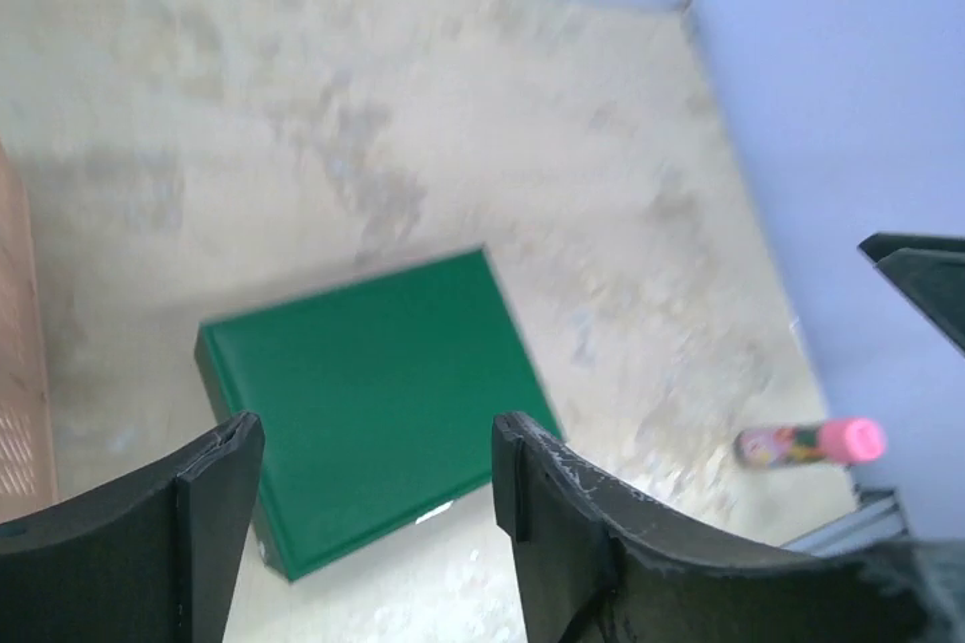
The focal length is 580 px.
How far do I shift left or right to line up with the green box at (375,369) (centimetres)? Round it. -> Close to 2 centimetres to the left.
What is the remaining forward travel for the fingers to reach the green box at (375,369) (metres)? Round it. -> It's 0.17 metres.
